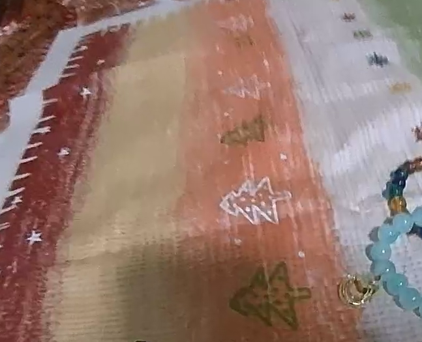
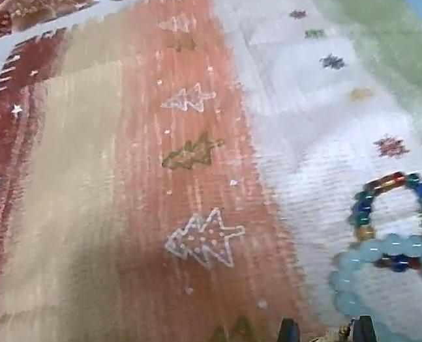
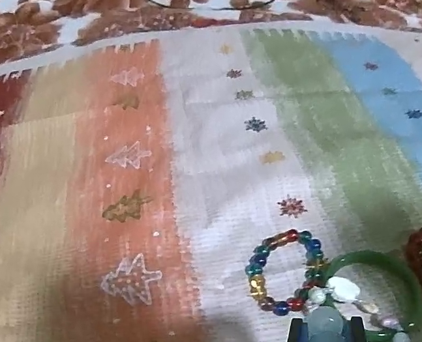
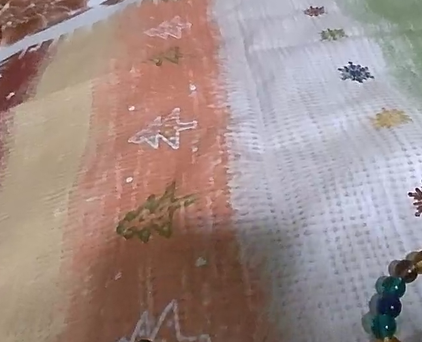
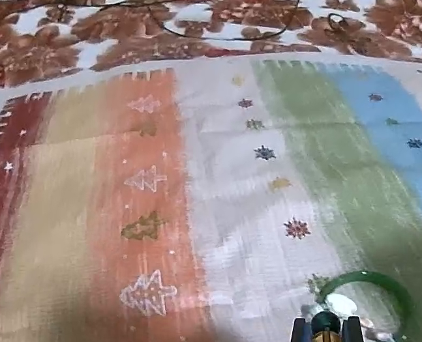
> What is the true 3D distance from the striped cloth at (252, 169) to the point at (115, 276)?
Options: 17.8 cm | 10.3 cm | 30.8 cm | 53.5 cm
17.8 cm
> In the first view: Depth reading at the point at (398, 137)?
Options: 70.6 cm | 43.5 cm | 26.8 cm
26.8 cm
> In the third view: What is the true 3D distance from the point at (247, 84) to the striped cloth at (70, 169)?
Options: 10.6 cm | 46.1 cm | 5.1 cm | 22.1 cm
22.1 cm
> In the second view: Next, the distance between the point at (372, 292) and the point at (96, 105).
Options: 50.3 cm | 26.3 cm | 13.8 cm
26.3 cm
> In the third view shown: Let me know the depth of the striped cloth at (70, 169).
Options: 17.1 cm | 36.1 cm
36.1 cm
